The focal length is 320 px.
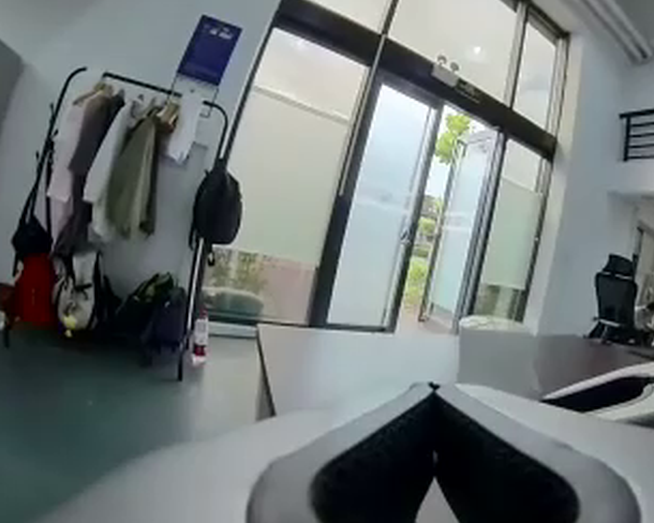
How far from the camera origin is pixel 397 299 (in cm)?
289.8

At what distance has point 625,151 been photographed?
3092mm

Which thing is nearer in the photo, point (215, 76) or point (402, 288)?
point (215, 76)

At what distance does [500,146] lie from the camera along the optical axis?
2913mm

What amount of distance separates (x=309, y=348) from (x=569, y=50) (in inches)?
192.13

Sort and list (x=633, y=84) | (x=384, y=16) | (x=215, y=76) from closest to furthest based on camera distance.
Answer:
(x=215, y=76) < (x=384, y=16) < (x=633, y=84)

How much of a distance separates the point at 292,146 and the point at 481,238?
2.018m

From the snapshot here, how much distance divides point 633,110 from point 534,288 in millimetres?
3144

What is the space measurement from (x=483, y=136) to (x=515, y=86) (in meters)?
0.713

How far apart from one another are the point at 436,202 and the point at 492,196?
1.985 ft

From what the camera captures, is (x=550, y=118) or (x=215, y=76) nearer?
(x=215, y=76)

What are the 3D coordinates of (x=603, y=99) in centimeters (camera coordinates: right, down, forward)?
(355.2, -220.3, 292.7)

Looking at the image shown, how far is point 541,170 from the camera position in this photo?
3216 mm

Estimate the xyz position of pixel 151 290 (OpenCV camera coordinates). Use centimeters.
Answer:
(-101.2, 17.1, 189.1)

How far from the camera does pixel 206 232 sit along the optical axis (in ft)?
6.048

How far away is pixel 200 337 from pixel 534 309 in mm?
3359

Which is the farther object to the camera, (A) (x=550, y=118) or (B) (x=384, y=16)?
(A) (x=550, y=118)

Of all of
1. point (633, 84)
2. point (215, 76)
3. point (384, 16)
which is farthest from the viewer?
point (633, 84)

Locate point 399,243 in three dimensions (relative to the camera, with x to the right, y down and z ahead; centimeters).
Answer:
(64.2, -16.1, 286.0)

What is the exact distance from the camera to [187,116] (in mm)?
1739

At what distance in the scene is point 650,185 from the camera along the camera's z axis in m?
2.646

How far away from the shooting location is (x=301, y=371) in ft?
1.679

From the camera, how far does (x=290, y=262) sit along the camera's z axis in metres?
2.647
